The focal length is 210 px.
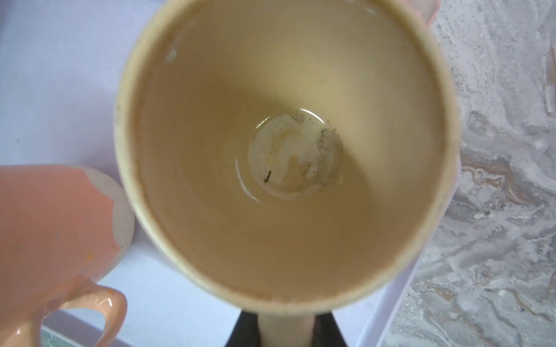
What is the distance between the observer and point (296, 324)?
2.58 inches

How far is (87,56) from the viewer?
6.98 inches

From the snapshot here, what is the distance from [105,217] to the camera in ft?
0.486

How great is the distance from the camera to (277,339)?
6.2 cm

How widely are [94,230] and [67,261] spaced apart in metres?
0.020

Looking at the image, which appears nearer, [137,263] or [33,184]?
[33,184]

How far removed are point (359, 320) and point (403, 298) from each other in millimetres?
41

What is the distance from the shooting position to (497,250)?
0.554ft

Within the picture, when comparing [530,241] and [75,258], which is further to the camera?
[530,241]

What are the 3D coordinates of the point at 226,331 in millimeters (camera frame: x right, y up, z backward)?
(-44, -125, -187)

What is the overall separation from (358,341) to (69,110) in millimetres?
301

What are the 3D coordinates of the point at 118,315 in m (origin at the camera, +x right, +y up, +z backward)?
(-0.100, -0.083, -0.140)

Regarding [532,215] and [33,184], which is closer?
[33,184]

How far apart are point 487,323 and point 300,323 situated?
8.41 inches

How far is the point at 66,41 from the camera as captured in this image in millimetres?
178

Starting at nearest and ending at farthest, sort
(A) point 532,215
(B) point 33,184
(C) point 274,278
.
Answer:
1. (C) point 274,278
2. (B) point 33,184
3. (A) point 532,215

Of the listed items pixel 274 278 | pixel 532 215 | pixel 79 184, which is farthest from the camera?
pixel 532 215

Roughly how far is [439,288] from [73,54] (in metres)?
0.352

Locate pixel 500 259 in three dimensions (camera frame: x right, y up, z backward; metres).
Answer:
(0.182, -0.066, -0.169)

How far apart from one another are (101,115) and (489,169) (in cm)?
31.9

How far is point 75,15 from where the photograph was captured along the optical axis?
0.175m

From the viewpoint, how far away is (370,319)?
0.178 metres

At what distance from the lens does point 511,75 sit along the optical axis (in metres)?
0.157
